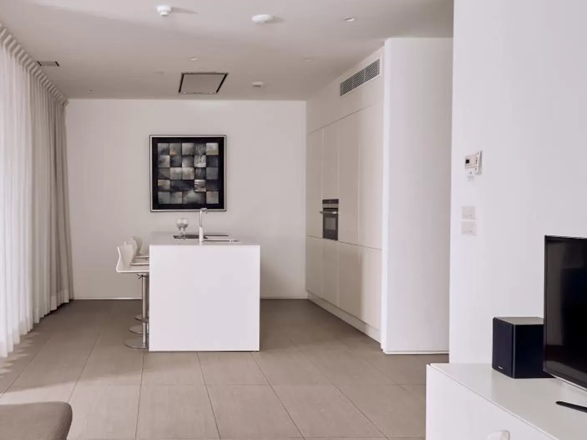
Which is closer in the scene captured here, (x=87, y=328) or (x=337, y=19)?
(x=337, y=19)

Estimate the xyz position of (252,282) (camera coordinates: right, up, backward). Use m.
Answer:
(-0.36, -0.53, -4.91)

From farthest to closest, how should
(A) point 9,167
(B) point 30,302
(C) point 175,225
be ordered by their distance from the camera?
(C) point 175,225 > (B) point 30,302 > (A) point 9,167

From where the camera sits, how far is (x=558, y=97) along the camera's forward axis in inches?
123

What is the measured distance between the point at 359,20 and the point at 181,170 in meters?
3.46

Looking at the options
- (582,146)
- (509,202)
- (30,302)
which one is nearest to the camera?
(582,146)

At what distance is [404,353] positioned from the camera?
5099 millimetres

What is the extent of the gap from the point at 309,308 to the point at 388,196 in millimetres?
2467

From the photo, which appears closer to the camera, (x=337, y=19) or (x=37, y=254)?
(x=337, y=19)

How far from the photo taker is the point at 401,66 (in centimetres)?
511

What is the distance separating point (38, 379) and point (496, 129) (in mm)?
3339

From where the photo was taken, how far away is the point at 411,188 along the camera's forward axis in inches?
202

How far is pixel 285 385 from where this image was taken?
406 cm

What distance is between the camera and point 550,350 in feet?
8.97

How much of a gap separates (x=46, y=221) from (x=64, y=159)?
1201 millimetres

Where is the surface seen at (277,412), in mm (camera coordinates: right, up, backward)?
(-111, -1151, -3497)

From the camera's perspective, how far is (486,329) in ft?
12.0

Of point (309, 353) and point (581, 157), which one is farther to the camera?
point (309, 353)

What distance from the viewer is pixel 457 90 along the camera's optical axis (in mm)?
4009

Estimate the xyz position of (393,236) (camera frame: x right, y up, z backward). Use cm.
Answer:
(78, -14, -507)

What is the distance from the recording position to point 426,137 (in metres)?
5.12

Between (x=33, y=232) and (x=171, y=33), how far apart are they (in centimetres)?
241

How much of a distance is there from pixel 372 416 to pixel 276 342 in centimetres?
185
